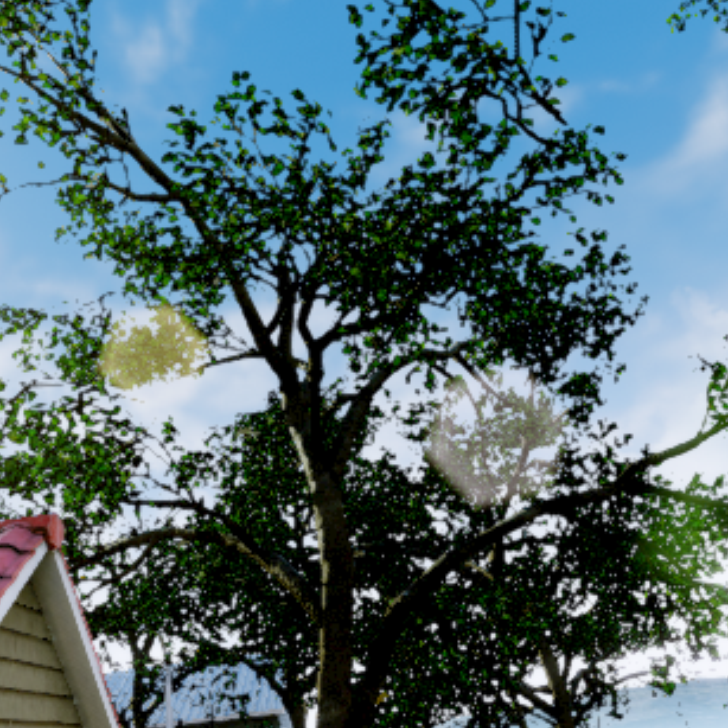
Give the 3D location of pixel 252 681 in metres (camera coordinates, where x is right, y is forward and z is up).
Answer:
(-6.02, 38.67, -16.66)

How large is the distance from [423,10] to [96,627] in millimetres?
18774

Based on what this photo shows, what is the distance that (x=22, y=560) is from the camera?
6345mm

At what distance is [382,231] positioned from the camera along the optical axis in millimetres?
7688

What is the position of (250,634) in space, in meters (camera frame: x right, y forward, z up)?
(-2.18, 13.74, -5.03)

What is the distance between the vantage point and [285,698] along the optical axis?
78.4 feet

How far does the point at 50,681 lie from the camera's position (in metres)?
7.14

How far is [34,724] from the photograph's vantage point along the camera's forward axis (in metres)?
6.67

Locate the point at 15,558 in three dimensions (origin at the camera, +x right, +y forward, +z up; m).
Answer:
(-3.10, 6.38, -1.72)

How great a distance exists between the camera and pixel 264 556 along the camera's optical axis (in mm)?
9759

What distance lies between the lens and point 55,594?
7.14 metres

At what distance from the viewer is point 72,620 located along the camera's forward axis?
23.8 feet

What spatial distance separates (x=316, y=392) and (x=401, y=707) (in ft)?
19.2

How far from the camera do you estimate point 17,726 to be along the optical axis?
6.36 metres
